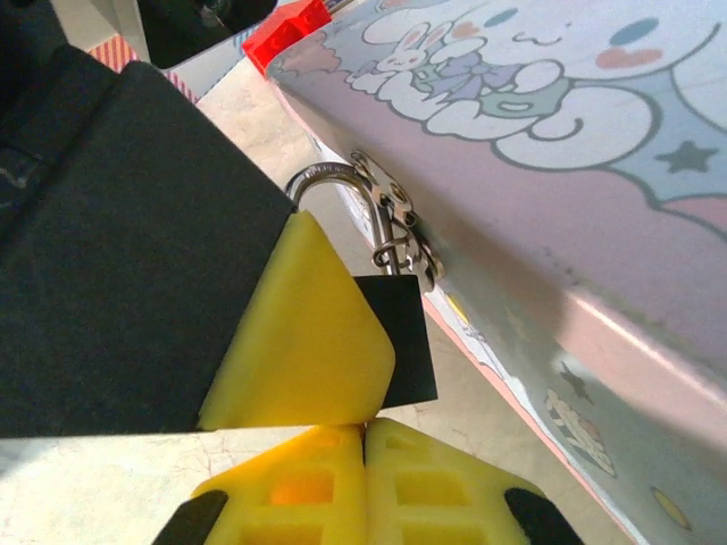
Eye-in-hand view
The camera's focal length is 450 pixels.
> Estimate the true distance between the spot at pixel (x=474, y=283) and the spot at pixel (x=60, y=50). In inches, please.
2.9 in
> camera to the spot at pixel (x=474, y=283) distance pls
In inches, please.
3.2 in
> Farther one, the spot at pixel (x=323, y=291) or the spot at pixel (x=434, y=429)?
the spot at pixel (x=434, y=429)
> So how far is the spot at pixel (x=483, y=499) from the spot at pixel (x=153, y=246) in inches?
2.2 in
> Tell me the distance from the camera to the spot at pixel (x=429, y=475). In inches, please.
2.8 in
